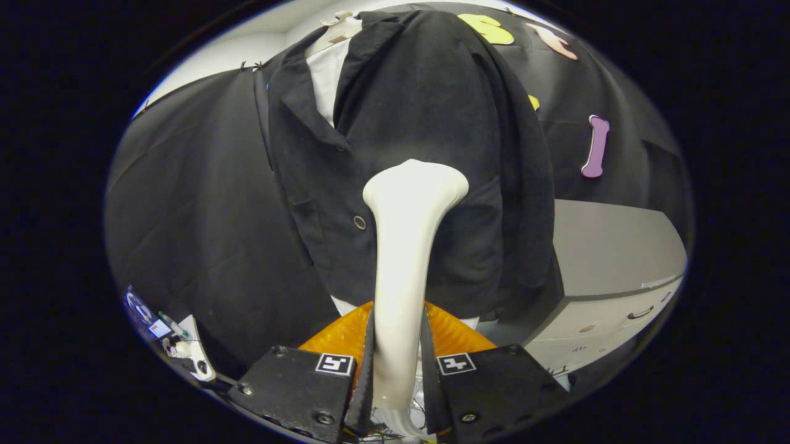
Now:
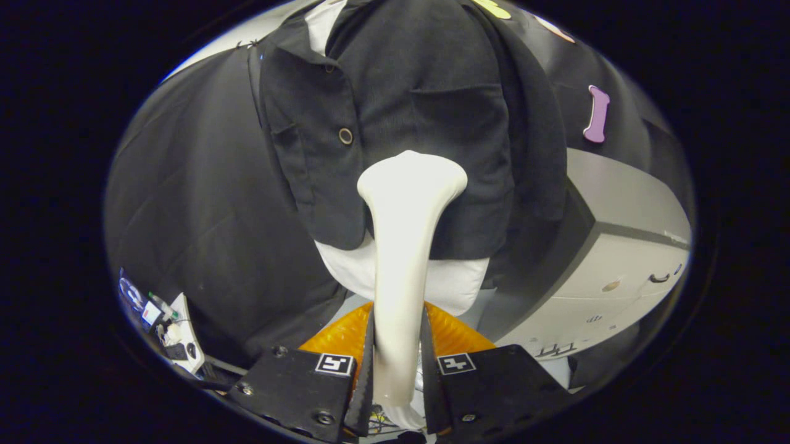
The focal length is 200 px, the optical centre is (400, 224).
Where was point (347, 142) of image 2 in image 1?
[361, 224]
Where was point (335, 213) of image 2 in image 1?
[351, 277]
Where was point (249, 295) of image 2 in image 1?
[258, 324]
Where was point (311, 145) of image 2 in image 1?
[327, 218]
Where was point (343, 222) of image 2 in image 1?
[358, 285]
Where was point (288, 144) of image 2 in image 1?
[304, 212]
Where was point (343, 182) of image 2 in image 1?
[358, 255]
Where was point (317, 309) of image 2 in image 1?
hidden
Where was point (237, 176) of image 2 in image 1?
[247, 213]
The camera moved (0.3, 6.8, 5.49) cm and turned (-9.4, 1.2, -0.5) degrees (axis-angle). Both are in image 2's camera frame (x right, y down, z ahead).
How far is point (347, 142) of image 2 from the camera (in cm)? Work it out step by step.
Match in image 1: (361, 224)
Lens distortion: too large to triangulate
Depth by eye: about 21.4 cm
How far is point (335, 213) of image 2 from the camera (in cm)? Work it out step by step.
Match in image 1: (351, 277)
Lens distortion: too large to triangulate
Depth by eye: about 27.5 cm
